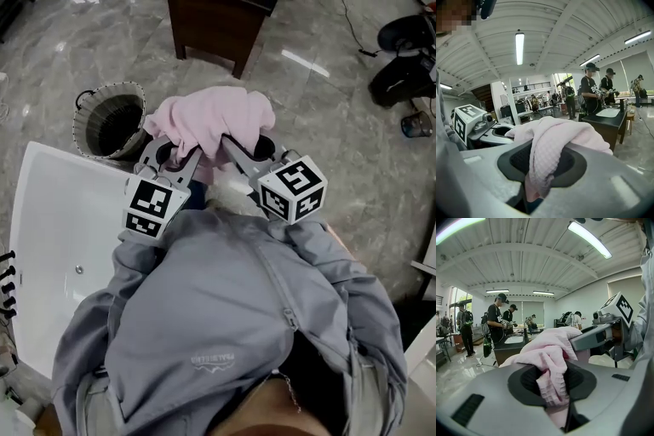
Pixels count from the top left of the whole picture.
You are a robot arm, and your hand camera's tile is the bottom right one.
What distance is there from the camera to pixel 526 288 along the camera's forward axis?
132.54 inches

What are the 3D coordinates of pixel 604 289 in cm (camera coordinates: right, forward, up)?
(221.9, 164.5, 143.1)

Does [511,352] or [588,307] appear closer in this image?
[511,352]

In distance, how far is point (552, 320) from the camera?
5478mm

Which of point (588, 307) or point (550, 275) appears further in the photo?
point (588, 307)

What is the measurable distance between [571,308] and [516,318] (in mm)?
3927

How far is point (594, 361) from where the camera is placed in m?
1.298

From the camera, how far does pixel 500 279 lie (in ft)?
6.881

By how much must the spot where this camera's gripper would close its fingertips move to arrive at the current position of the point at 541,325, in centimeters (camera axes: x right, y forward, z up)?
(-29.0, 530.9, 17.9)

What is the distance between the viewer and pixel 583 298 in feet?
8.857

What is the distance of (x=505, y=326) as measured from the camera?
1037 mm

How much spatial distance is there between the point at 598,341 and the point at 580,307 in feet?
11.634

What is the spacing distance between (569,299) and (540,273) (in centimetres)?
237.6

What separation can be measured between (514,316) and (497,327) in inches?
156.58

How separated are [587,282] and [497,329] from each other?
3.431m

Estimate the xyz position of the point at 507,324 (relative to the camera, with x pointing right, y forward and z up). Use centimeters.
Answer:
(-66.9, 106.5, 4.1)

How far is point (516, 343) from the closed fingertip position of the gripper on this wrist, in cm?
87.7

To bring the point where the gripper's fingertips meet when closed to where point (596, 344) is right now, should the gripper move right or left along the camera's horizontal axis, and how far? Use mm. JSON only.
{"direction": "right", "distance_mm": 75}

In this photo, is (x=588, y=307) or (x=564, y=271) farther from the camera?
(x=588, y=307)

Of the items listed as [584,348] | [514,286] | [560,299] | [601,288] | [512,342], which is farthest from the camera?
[560,299]

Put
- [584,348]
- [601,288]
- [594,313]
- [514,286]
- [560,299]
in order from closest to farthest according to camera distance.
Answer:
1. [584,348]
2. [594,313]
3. [601,288]
4. [514,286]
5. [560,299]

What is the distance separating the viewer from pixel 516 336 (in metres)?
1.200

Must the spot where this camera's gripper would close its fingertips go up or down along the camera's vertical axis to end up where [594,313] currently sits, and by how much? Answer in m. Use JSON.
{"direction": "up", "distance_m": 0.089}

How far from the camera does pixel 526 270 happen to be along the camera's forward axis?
1.826 m

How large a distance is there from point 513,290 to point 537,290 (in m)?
1.486

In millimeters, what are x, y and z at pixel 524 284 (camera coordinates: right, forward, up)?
(-966, 2626, 1961)

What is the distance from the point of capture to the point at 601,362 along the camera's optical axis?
117.5cm
